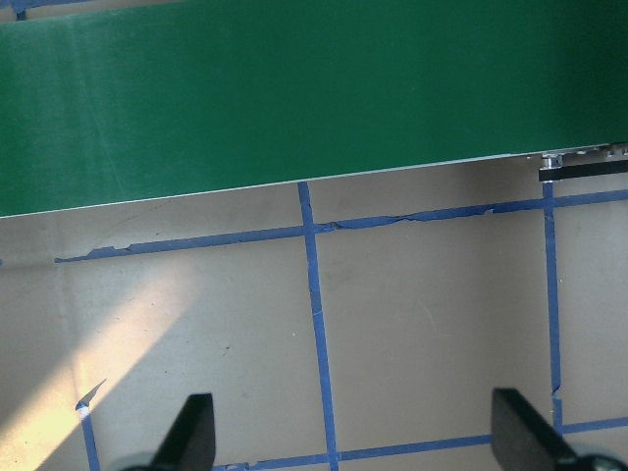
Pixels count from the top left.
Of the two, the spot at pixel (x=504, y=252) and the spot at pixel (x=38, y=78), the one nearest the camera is the spot at pixel (x=38, y=78).
